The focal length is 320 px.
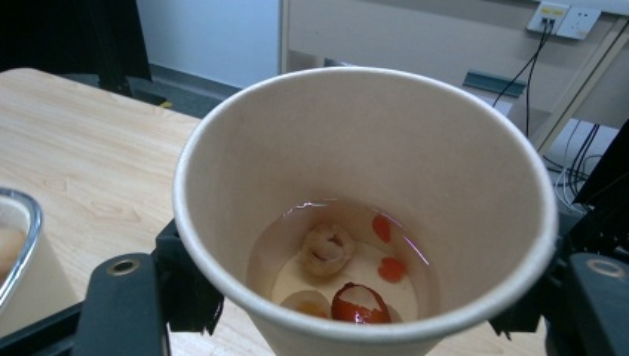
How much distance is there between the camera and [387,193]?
0.138 metres

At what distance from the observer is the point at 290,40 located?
1450 millimetres

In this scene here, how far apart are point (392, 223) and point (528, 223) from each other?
7.7 centimetres

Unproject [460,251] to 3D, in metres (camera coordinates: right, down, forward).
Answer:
(0.045, 0.022, 0.097)

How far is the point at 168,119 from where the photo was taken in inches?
18.25

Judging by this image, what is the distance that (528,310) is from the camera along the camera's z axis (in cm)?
7.2

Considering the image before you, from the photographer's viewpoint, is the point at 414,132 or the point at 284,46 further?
the point at 284,46

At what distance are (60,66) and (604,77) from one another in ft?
7.324

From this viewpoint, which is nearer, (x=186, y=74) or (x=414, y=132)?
(x=414, y=132)

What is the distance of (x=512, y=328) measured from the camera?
7.4cm

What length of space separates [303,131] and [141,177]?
12.50 inches

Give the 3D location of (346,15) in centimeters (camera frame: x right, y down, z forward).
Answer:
(13.5, -66.0, 129.5)

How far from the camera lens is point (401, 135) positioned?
0.379 feet

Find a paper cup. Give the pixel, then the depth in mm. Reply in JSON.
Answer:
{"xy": [364, 193], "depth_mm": 146}

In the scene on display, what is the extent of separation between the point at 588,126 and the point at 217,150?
5.714ft

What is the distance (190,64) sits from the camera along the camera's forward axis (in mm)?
1721

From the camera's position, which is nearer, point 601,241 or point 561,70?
point 601,241

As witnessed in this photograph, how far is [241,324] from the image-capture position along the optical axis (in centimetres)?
25.5
